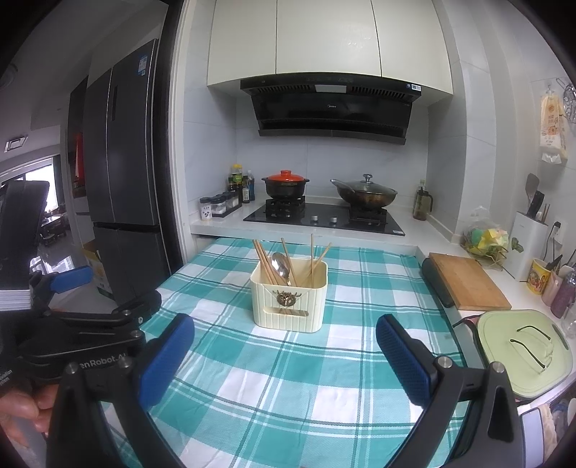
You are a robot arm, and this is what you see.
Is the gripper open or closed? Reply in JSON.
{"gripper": "open"}
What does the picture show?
A kitchen with a checked cloth on the counter, a basket of utensils, and a stove with cookware behind it.
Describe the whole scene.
Black gripper arms with blue pads reach over a teal and white checked cloth, where a cream basket holds spoons and sticks. Behind it are a black stove with a pot and a pan, a range hood and white cabinets. A dark fridge stands on the left, and cutting boards lie on the right.
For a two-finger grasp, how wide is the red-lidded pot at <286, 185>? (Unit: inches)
8.2 in or so.
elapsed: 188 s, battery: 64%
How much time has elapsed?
188 seconds
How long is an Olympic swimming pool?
50 metres
